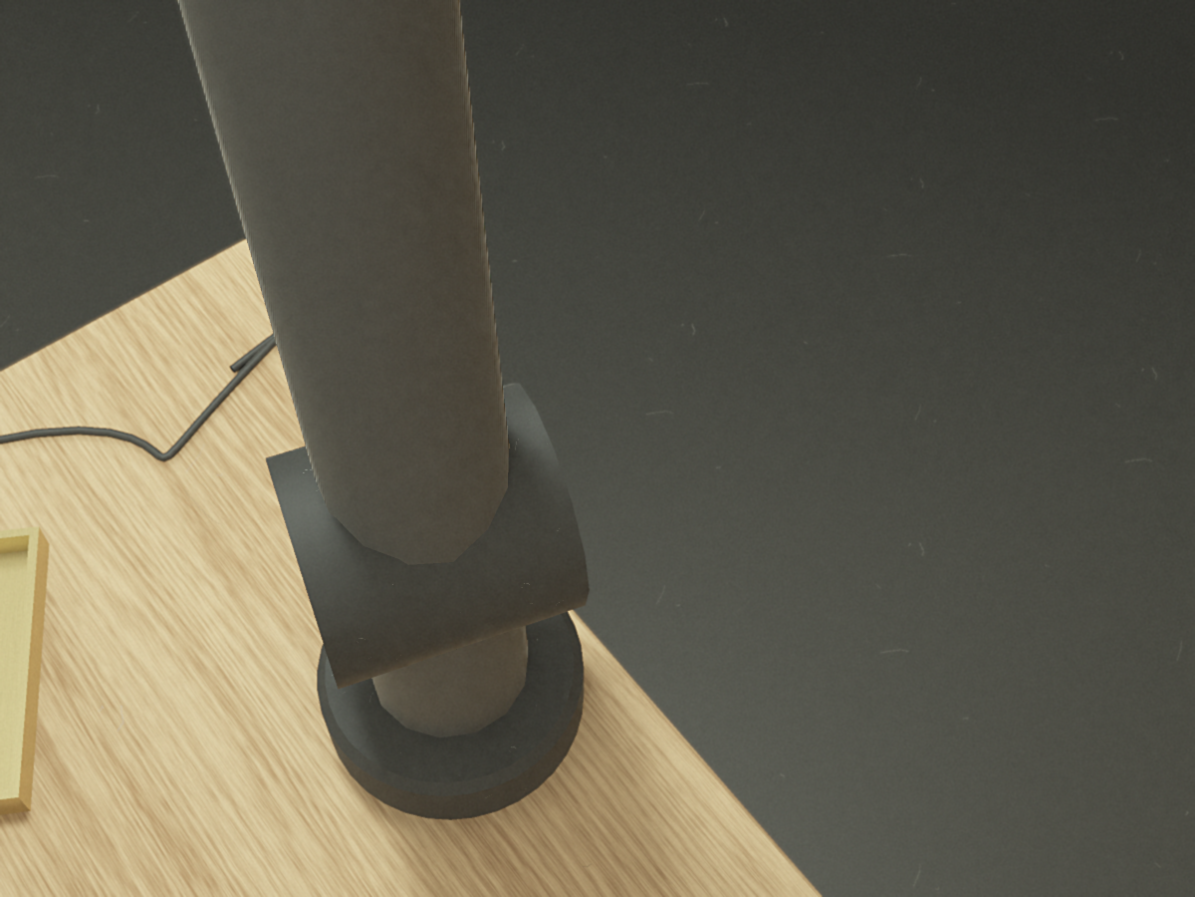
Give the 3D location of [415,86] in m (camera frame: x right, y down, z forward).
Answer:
(-0.042, -0.084, 0.352)

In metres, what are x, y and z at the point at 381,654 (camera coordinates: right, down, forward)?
(-0.072, 0.069, 0.506)

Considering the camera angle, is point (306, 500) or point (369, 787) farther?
point (369, 787)

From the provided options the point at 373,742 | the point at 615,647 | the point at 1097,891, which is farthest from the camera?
the point at 615,647

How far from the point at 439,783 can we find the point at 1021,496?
1006mm

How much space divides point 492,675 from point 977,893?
2.708ft

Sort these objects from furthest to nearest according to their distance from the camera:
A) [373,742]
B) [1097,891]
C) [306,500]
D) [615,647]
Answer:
[615,647], [1097,891], [373,742], [306,500]

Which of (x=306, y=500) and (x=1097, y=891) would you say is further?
(x=1097, y=891)

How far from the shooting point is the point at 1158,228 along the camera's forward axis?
1672 millimetres

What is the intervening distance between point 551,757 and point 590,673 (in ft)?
0.181

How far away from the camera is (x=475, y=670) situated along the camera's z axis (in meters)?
0.565

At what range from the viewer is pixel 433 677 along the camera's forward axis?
560mm

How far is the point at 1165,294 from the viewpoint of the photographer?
1.621m

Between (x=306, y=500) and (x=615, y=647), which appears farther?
(x=615, y=647)

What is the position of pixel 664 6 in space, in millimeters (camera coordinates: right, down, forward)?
(83, -544, 1869)

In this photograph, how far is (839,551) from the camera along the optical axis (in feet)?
4.740

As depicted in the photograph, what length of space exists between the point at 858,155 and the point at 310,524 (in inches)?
53.16

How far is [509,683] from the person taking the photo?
1.960 feet

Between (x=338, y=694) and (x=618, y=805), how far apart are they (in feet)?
0.409

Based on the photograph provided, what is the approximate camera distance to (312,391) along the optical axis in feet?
1.424

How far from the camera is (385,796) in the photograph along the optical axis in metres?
0.615

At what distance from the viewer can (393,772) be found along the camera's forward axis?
1.965 feet

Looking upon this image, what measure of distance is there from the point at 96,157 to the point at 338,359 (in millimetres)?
1433
